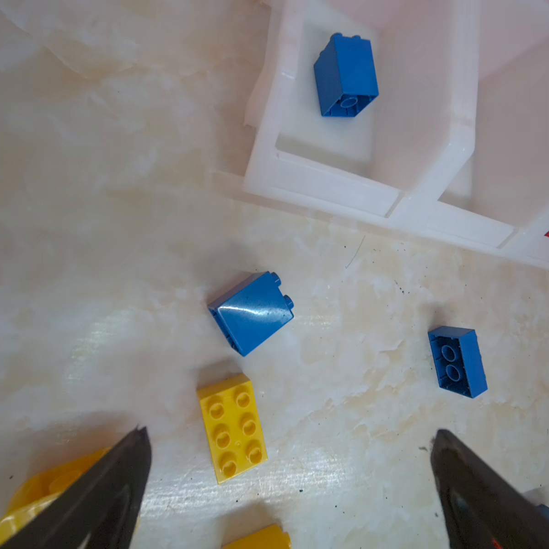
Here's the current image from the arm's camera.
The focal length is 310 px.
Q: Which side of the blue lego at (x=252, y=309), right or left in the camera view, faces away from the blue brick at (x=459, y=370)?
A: left
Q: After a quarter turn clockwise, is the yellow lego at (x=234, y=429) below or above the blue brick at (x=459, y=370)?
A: above
